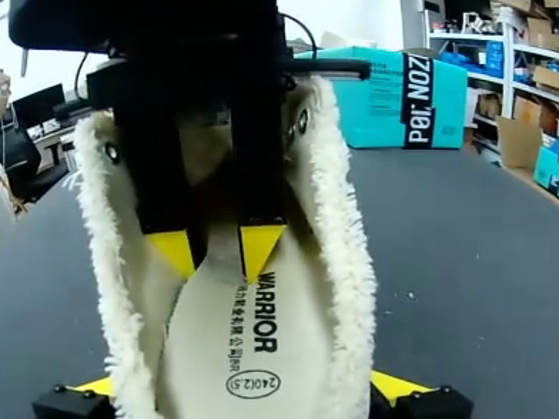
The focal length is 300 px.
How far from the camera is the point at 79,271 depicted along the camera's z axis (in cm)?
17.6

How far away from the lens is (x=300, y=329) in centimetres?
9.7

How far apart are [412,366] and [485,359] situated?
1.60 inches

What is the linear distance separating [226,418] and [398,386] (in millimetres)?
53

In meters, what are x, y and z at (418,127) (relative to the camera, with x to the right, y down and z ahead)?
(0.211, -0.131, 0.411)

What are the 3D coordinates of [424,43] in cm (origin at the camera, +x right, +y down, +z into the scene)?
(179.2, -210.7, 297.3)

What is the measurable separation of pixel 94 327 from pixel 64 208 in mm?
232

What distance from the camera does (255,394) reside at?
0.243 ft

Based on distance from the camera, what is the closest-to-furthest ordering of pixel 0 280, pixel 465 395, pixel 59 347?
pixel 465 395
pixel 59 347
pixel 0 280

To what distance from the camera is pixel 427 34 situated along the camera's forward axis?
9.188 ft

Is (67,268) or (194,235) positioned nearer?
(194,235)

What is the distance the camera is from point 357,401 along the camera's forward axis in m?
0.059

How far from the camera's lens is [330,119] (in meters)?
0.110

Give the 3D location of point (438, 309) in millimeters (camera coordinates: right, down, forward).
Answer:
(85, 48, 135)

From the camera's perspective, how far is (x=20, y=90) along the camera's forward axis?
2101 mm

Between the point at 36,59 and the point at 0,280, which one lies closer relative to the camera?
the point at 0,280

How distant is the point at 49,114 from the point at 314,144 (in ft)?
10.228

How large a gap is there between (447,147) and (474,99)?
5.044 ft

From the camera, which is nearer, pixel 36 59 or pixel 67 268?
pixel 67 268

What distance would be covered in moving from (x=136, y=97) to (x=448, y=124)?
1.547 feet

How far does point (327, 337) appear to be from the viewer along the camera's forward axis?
0.090 meters

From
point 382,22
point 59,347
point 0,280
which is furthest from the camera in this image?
point 382,22

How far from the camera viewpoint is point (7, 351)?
0.105 meters
